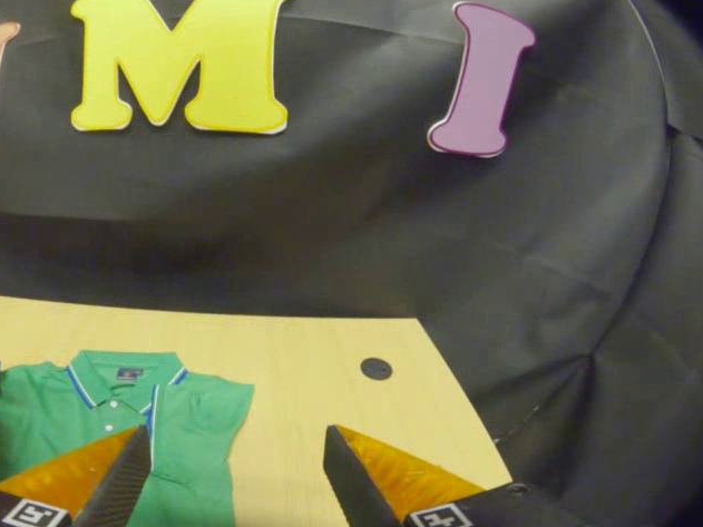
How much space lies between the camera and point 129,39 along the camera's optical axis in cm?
34.6

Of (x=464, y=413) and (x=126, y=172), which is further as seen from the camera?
(x=464, y=413)

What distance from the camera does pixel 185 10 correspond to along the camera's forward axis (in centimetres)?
34.7

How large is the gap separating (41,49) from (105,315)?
0.554m

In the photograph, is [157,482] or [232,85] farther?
[232,85]

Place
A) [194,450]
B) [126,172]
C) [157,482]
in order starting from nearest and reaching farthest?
[157,482] < [194,450] < [126,172]

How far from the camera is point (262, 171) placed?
50.1cm

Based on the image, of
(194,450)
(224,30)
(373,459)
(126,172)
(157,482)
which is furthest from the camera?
(126,172)

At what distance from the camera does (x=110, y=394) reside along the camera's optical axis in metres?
0.350

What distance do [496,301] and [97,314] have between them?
74.7 centimetres

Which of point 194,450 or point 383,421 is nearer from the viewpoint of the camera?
point 194,450

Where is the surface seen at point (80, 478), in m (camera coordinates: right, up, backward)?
(-0.080, -0.081, -0.069)

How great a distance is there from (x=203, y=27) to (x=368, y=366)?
2.096 feet

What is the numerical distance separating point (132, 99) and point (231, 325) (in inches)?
17.79

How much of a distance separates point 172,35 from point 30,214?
424mm

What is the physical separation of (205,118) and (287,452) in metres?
0.520

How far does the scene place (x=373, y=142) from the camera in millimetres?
511

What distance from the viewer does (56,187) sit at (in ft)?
1.374

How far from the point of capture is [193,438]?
340 millimetres

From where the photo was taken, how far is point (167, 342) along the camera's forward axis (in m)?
0.489

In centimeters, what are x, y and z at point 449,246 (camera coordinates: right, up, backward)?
(18.4, 3.5, -64.4)

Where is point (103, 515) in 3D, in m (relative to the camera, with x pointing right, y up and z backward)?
(-0.064, -0.086, -0.060)

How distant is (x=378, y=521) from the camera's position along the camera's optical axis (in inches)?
3.17
